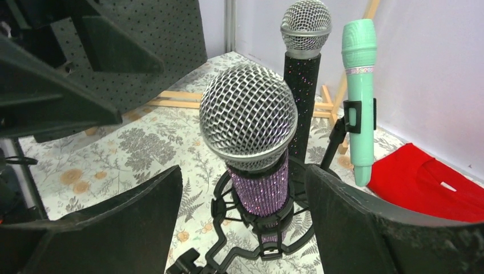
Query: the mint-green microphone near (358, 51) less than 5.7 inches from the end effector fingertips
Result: No
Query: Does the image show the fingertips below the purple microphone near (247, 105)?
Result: Yes
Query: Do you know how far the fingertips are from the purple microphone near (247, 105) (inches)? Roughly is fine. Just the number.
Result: 2
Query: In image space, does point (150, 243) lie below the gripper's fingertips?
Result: Yes
